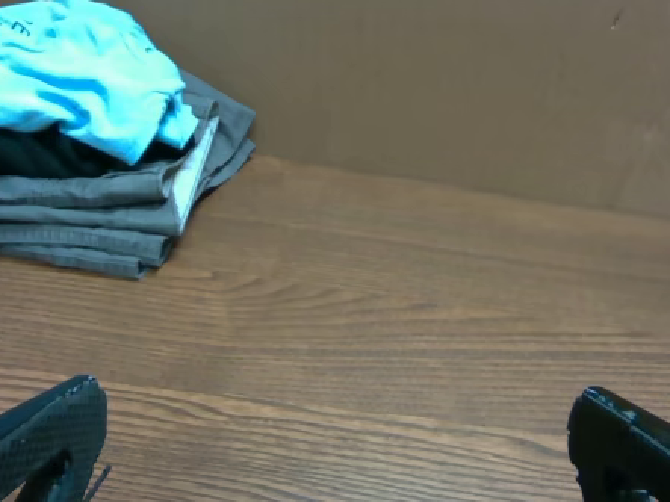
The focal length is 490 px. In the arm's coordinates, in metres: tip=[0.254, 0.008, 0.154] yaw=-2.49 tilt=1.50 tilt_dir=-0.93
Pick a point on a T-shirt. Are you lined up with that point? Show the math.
T-shirt: at (23, 56)
Where the gripper would land if lowered vertically: below the picture
Gap right in the picture ≈ -0.248 m
Gap up in the picture ≈ 0.331 m
Picture right, in the arm's axes = (cos(yaw), sin(yaw)) = (cos(-2.49), sin(-2.49)) = (-0.795, -0.606)
Picture up, in the arm's axes = (-sin(yaw), cos(yaw)) = (0.606, -0.795)
Move = gap right * picture right + gap up * picture up = -0.248 * (-0.795, -0.606) + 0.331 * (0.606, -0.795) = (0.398, -0.113) m
Target = tip + move = (0.254, 0.008) + (0.398, -0.113) = (0.652, -0.105) m
Distance to move = sqrt(0.398^2 + (-0.113)^2) = 0.414 m
Lined up (within 0.02 m)? 0.414 >= 0.02, so no
